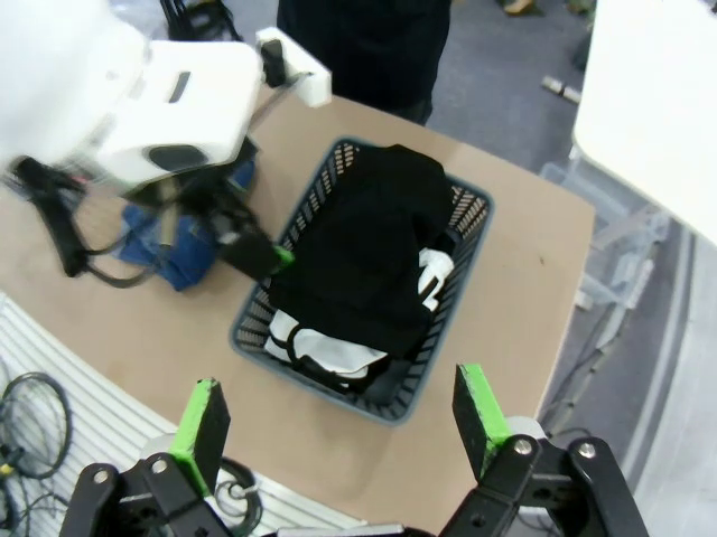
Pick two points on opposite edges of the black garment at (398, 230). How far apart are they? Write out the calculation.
Physical size ≈ 22.1 cm
Edges: (329, 334), (442, 166)
Apparent size = √((442 − 329)² + (334 − 166)²) = 202 px
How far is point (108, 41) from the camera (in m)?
0.135
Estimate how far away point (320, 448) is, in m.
0.528
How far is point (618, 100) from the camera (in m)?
0.690
